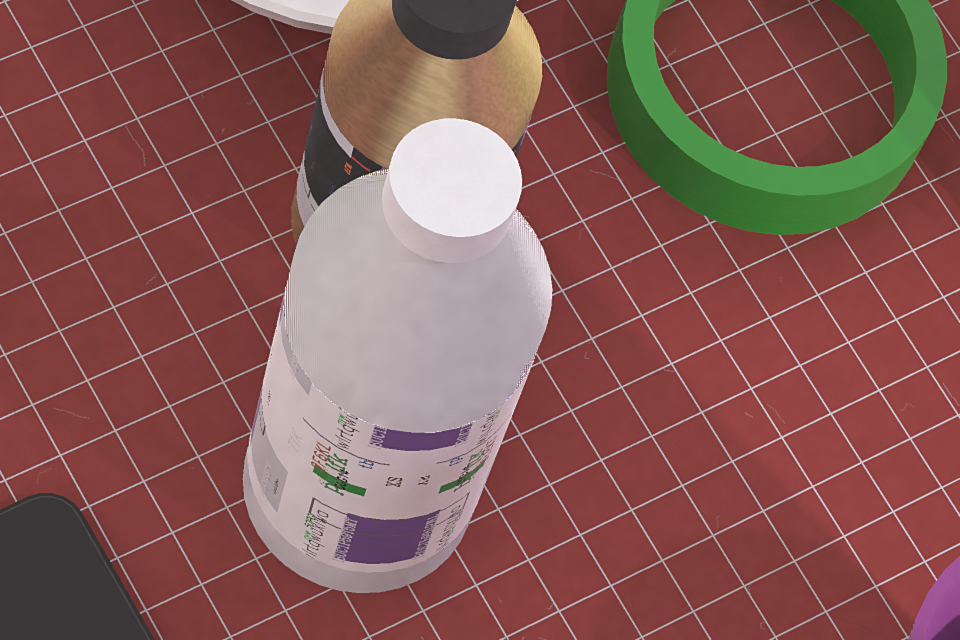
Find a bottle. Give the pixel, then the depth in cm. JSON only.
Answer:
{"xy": [397, 362], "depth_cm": 82.8}

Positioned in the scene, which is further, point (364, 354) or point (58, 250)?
point (58, 250)

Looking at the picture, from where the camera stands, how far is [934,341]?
3.290 feet

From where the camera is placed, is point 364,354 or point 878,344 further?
point 878,344

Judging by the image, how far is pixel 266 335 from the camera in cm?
97.2

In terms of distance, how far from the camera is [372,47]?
2.933 feet

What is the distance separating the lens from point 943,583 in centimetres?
85.2

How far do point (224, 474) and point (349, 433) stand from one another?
10.2cm

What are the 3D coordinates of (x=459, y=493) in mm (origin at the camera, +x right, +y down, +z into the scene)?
(-5, 44, 899)

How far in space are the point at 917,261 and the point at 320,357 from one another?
9.42 inches

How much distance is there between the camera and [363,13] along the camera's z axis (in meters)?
0.901

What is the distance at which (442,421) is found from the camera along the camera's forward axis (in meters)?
0.846

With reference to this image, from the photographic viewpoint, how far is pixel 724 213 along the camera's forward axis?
1003mm

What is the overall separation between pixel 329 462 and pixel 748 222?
0.594 feet

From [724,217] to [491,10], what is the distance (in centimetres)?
15.4

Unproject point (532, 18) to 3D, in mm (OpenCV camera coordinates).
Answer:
(15, -87, 1028)

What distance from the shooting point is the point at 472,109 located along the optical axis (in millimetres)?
895

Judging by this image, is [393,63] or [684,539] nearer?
[393,63]
